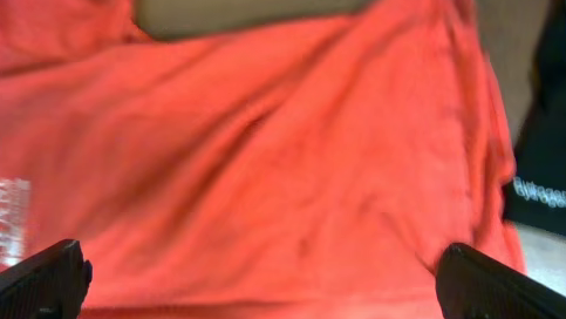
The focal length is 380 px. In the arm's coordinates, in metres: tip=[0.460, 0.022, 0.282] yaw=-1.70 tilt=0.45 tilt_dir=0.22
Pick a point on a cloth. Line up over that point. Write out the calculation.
Cloth: pixel (266, 163)
Where the gripper would land: (311, 156)
Offset right in the image ≈ -0.044 m
Offset up in the image ≈ -0.008 m
Image right, in the arm's axes = (cos(yaw), sin(yaw)) = (cos(-1.70), sin(-1.70)) = (-0.129, -0.992)
Image up, in the arm's axes = (-sin(yaw), cos(yaw)) = (0.992, -0.129)
Move = offset right * image right + offset up * image up = -0.044 * (-0.129, -0.992) + (-0.008) * (0.992, -0.129) = (-0.002, 0.045) m
Goal = tip + move = (0.460, 0.022) + (-0.002, 0.045) = (0.458, 0.067) m
Distance to move = sqrt((-0.002)^2 + 0.045^2) = 0.045 m
Lined up before the move (within 0.02 m)? 0.045 >= 0.02, so no
